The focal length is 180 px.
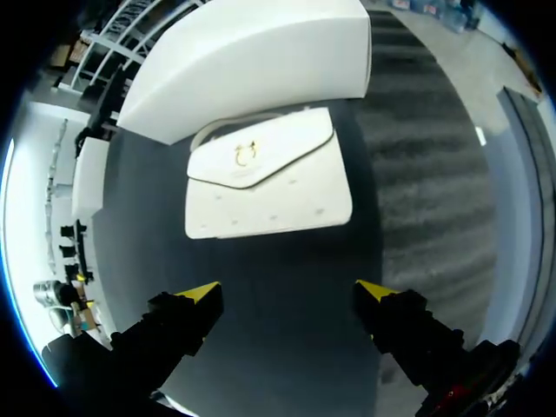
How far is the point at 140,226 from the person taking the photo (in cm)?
35.2

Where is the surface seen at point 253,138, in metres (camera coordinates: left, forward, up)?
(0.038, 0.190, 0.085)

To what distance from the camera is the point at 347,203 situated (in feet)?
0.516

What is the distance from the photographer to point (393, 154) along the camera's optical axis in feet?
0.652

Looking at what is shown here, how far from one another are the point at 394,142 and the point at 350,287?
19.8 cm

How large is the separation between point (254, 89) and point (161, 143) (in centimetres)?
28.5

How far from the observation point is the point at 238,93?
0.661ft

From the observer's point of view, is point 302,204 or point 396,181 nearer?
point 302,204

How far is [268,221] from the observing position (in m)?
0.180

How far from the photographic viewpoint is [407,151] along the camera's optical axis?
0.193 m

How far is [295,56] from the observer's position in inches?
5.66

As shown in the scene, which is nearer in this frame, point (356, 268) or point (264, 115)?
point (356, 268)

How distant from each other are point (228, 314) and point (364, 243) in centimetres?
24.1

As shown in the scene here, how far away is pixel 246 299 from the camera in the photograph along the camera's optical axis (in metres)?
0.257

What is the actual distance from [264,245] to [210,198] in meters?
0.096

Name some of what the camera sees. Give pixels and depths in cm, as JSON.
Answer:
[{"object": "bag", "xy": [268, 178], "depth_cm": 18.2}]

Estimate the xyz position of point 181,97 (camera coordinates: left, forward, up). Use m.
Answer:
(0.144, 0.181, 0.160)
